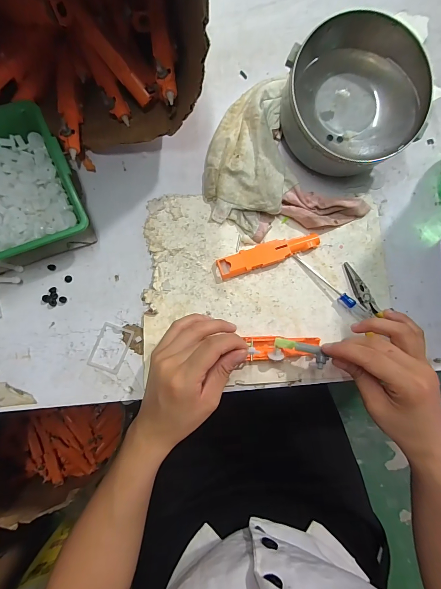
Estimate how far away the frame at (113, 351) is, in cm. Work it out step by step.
Edges: (120, 326), (101, 370)
True size ≈ 4.8 cm
Apparent size = √((120 − 101)² + (370 − 326)²) = 48 px
Focal length ≈ 290 px
Depth = focal length × true size ÷ apparent size = 290 × 4.8 ÷ 48 = 29.0 cm
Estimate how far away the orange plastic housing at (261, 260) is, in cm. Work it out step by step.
Edges: (218, 270), (319, 237)
True size ≈ 11.8 cm
Apparent size = √((319 − 218)² + (270 − 237)²) = 106 px
Depth = focal length × true size ÷ apparent size = 290 × 11.8 ÷ 106 = 32.3 cm
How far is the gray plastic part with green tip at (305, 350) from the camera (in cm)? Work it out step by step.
Edges: (275, 338), (326, 362)
True size ≈ 5.5 cm
Apparent size = √((326 − 275)² + (362 − 338)²) = 56 px
Depth = focal length × true size ÷ apparent size = 290 × 5.5 ÷ 56 = 28.5 cm
